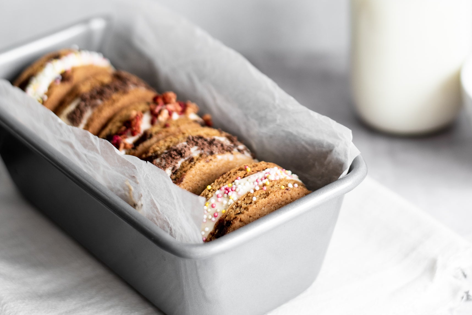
what depth is the cookie at (x=247, y=196) at
Tell me briefly.
Answer: I'd estimate 51.4 centimeters.
From where this photo was taken, how far away is the glass milk bottle at (x=405, y=0)? Tell me briefly.
Answer: The glass milk bottle at (x=405, y=0) sits about 64.5 centimeters away.
Along the viewing direction, how far away is the ice cream sandwich at (x=198, y=157)? Tell me briefly.
Answer: Close to 53.8 centimeters.
What distance separates point (x=362, y=225) from the camera? Tell me briefly.
Answer: 59.4 centimeters from the camera.
